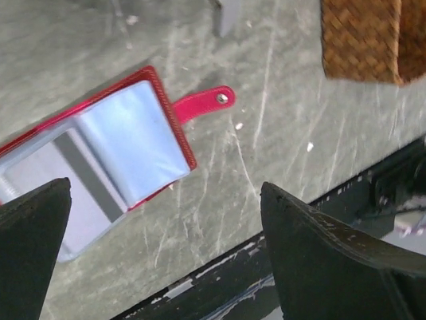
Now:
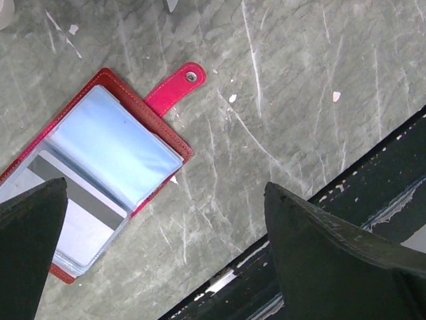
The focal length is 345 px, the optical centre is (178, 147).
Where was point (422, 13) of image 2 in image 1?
[378, 101]
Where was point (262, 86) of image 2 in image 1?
[263, 122]
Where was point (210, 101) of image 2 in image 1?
[221, 123]
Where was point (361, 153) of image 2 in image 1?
[312, 198]
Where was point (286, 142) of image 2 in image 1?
[265, 175]
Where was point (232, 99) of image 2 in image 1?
[238, 126]
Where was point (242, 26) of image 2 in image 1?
[264, 68]
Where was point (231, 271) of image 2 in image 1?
[189, 280]
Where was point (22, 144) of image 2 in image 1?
[45, 114]
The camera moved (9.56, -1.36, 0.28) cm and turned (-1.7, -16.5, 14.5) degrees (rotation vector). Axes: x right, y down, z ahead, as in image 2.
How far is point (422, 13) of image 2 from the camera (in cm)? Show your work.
In image 1: (378, 101)
Lens distortion: small
Without the rotation = (378, 101) rotated by (1.7, 16.5, -14.5) degrees = (517, 2)
Shift in x = 517 - 422 = 95 px
Pixels from centre = 517 - 178 = 339 px
Depth = (focal length * move right - pixels from centre * move ahead) / shift = (345 * 9.56 - 339 * 0.28) / 95 = (3298.2 - 94.92) / 95 = 3203.28 / 95 = 33.7 cm
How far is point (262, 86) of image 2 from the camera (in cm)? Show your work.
In image 1: (263, 122)
Lens distortion: small
Without the rotation = (263, 122) rotated by (1.7, 16.5, -14.5) degrees = (367, 71)
Shift in x = 367 - 262 = 105 px
Pixels from centre = 367 - 178 = 189 px
Depth = (focal length * move right - pixels from centre * move ahead) / shift = (345 * 9.56 - 189 * 0.28) / 105 = (3298.2 - 52.92) / 105 = 3245.28 / 105 = 30.9 cm
